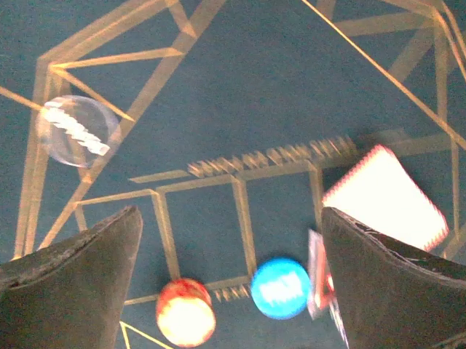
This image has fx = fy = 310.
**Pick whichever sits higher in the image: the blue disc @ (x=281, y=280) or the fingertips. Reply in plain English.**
The fingertips are higher in the image.

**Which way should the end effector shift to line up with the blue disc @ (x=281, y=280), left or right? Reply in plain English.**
Looks like right.

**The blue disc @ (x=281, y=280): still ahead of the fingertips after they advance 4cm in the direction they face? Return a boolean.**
false

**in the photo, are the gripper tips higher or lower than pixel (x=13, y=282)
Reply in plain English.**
The gripper tips are higher in the photo.

